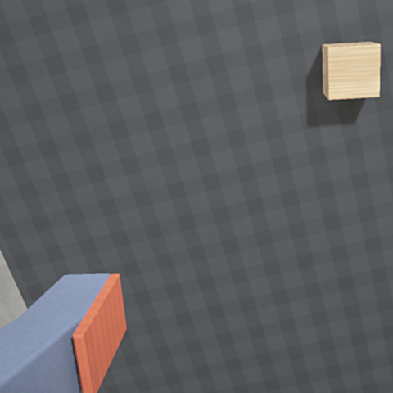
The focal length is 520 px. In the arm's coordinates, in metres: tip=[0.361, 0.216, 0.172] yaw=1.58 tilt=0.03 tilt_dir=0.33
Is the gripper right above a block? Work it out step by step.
Block: at (351, 70)
Spot straight below the gripper: (276, 97)
Error right in the image ≈ 0.047 m
Error up in the image ≈ 0.021 m
Image right, in the arm's axes = (cos(yaw), sin(yaw)) = (cos(1.58), sin(1.58)) = (-0.009, 1.000)
Image up, in the arm's axes = (-sin(yaw), cos(yaw)) = (-1.000, -0.009)
Move = error right · image right + error up · image up = 0.047 · (-0.009, 1.000) + 0.021 · (-1.000, -0.009) = (-0.021, 0.047) m
Target = tip + move = (0.361, 0.216) + (-0.021, 0.047) = (0.340, 0.263) m
Distance to move = √((-0.021)² + 0.047²) = 0.051 m
Lined up (within 0.02 m)? 0.051 ≥ 0.02, so no
